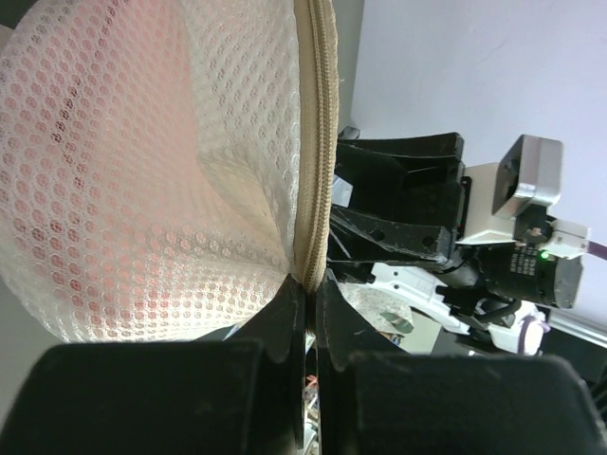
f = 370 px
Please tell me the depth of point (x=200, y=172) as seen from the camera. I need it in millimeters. 194
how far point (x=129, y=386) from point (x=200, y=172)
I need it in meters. 0.173
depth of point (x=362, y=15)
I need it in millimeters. 600
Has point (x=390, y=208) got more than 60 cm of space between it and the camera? Nope.
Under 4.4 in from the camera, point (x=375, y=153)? Nope.
